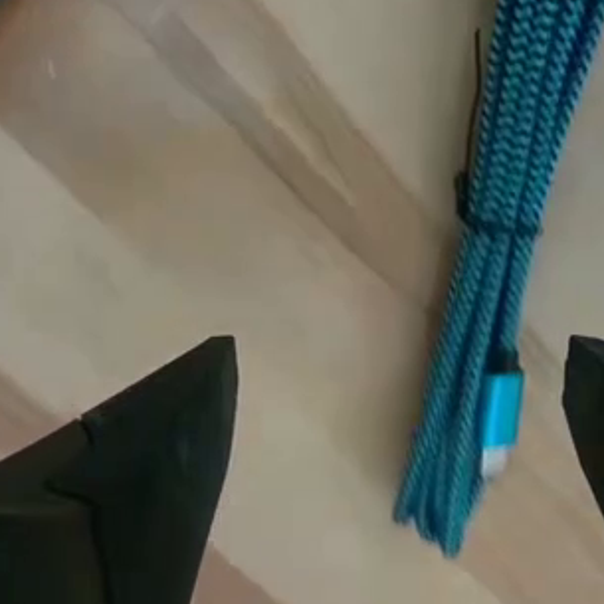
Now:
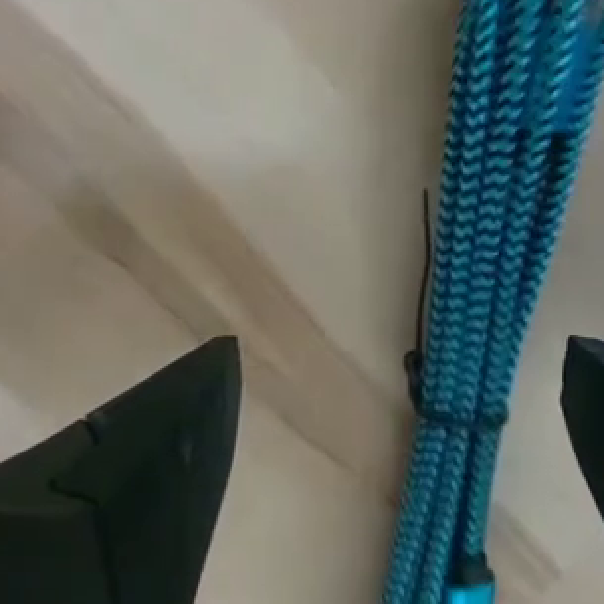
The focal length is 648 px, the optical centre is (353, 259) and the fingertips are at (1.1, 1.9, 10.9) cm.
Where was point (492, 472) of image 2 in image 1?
[526, 274]
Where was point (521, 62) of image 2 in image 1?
out of view
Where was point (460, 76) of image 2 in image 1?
out of view
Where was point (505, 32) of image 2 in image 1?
out of view
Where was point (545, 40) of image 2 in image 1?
out of view
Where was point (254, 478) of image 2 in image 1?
[312, 299]
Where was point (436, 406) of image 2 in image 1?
[481, 217]
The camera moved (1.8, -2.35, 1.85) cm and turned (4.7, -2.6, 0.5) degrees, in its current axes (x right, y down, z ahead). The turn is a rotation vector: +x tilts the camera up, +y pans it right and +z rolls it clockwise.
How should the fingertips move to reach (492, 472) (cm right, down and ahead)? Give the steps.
In image 1: (526, 274)
Lens distortion: small
Without the rotation = (526, 274) rotated by (-4.7, 2.6, -0.5) degrees = (559, 326)
Disparity in y = 326 - 472 = -146 px
Pixels from centre = 326 - 259 = 67 px
Depth = (focal length * move down - pixels from centre * move ahead) / disparity = (648 * (-2.35) - 67 * 1.85) / (-146) = (-1522.8 - 123.95) / (-146) = -1646.75 / (-146) = 11.3 cm
Right of the camera = (x - centre x) * depth / focal length = (492 - 353) * 11.3 / 648 = 2.4 cm
Down from the camera = (y - centre y) * depth / focal length = (472 - 259) * 11.3 / 648 = 3.7 cm
From the fingertips = (right, down, depth) - fingertips = (2.4, 3.7, 11.3) - (1.1, 1.9, 10.9) = (1.3, 1.8, 0.4) cm
Is that point where the fingertips would close? no
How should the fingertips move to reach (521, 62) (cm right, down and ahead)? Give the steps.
In image 1: out of view, so can't triangulate
Estimated depth: about 9.8 cm
Right of the camera = (x - centre x) * depth / focal length = (521 - 353) * 9.8 / 648 = 2.5 cm
Down from the camera = (y - centre y) * depth / focal length = (62 - 259) * 9.8 / 648 = -3.0 cm
From the fingertips = (right, down, depth) - fingertips = (2.5, -3.0, 9.8) - (1.1, 1.9, 10.9) = (1.4, -4.9, -1.1) cm
Is that point where the fingertips would close? no
